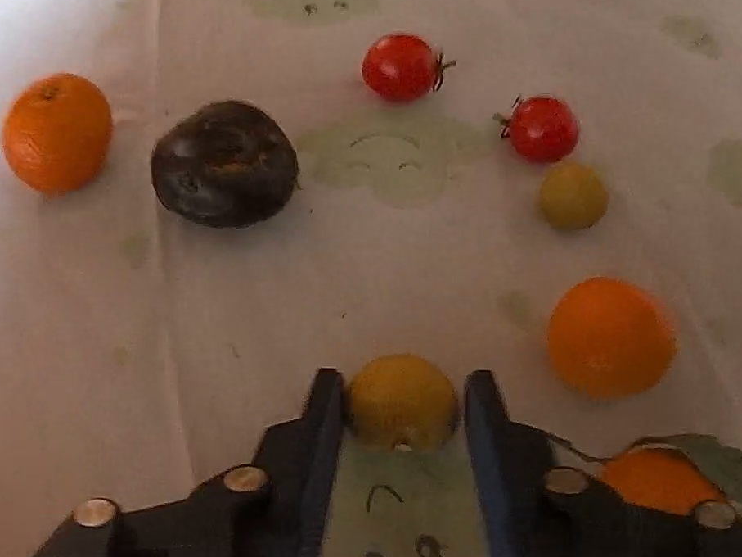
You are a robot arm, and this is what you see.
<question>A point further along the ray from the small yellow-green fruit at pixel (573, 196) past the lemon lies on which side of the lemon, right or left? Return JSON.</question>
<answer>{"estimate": "left"}</answer>
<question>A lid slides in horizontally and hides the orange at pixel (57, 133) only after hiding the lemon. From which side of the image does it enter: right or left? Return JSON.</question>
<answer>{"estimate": "right"}</answer>
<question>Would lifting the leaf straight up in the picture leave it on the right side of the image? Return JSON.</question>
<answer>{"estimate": "yes"}</answer>
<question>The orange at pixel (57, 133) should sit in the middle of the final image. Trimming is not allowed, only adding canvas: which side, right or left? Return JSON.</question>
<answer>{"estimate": "left"}</answer>
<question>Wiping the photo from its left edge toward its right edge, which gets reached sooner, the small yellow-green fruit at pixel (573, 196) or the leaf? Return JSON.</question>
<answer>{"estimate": "the small yellow-green fruit"}</answer>
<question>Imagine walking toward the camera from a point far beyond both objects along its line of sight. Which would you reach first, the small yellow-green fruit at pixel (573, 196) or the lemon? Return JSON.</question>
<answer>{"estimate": "the small yellow-green fruit"}</answer>
